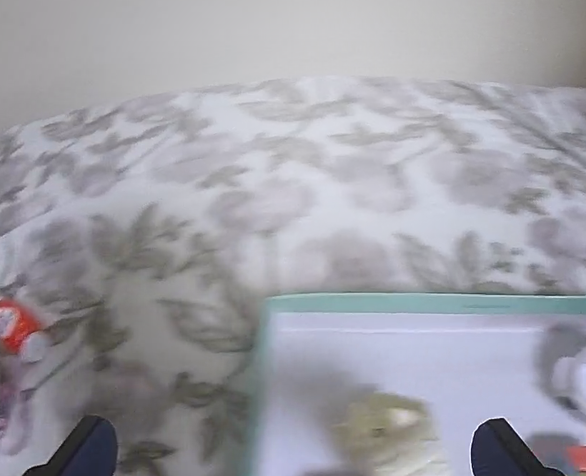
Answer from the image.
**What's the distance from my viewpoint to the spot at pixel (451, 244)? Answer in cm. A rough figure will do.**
about 26 cm

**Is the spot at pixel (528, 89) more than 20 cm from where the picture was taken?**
yes

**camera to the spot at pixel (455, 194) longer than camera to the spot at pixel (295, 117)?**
no

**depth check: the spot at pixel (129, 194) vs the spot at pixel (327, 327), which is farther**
the spot at pixel (129, 194)

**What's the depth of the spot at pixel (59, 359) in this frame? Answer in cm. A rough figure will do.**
about 24 cm

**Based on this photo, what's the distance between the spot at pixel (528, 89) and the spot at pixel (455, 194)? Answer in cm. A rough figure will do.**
about 18 cm

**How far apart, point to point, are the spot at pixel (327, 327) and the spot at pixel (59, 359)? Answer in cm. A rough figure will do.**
about 17 cm

